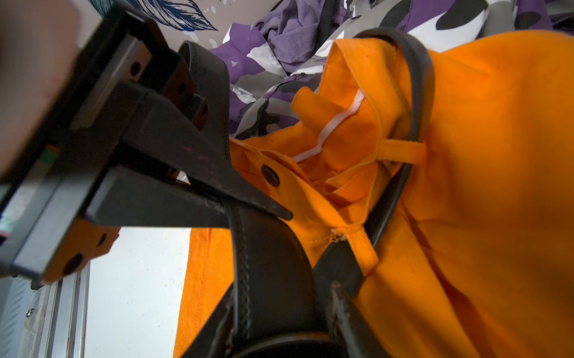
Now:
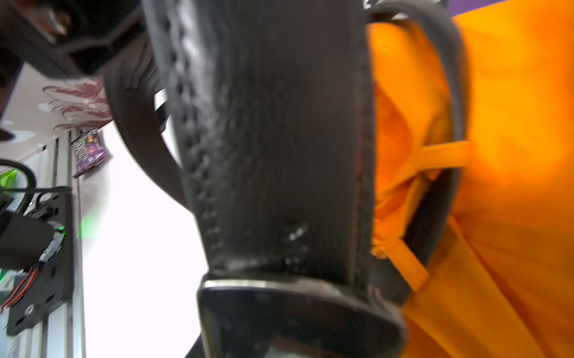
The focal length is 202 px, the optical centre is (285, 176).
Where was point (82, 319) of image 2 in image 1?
[87, 280]
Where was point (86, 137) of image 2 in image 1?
hidden
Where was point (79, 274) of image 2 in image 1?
hidden
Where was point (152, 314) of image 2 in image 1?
[139, 278]
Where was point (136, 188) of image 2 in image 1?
hidden
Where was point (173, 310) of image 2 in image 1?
[156, 275]
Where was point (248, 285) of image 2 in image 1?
moved
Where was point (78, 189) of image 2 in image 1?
hidden
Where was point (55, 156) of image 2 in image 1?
hidden
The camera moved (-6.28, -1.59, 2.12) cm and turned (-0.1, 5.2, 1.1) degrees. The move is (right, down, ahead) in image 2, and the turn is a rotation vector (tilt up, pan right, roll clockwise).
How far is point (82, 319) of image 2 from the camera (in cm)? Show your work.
In image 1: (87, 280)
Lens distortion: small, but non-square pixels can throw off triangulation
Depth by eye ≈ 23.9 cm
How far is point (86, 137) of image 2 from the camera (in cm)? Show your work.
In image 1: hidden, so can't triangulate
Depth by eye ≈ 42.0 cm
